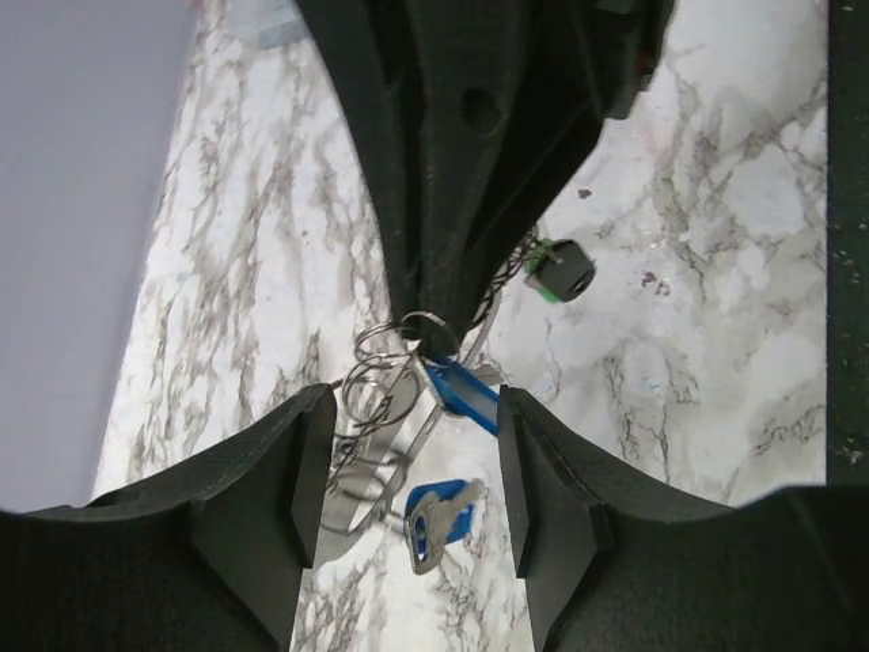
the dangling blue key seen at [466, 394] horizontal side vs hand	right
